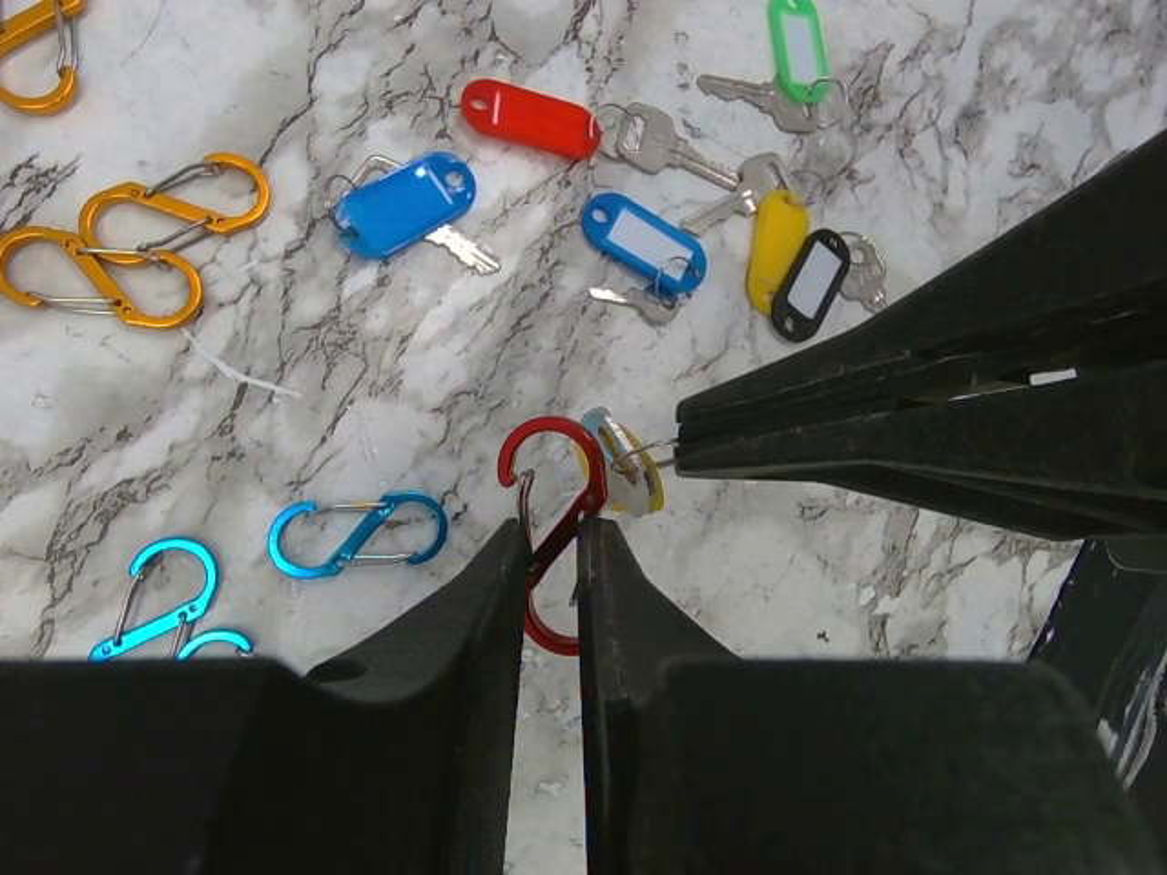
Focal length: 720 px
[request] Say which is nearer to the lens: the red key tag at (500, 110) or the white label at (812, 283). Tell me briefly.
[reply] The red key tag.
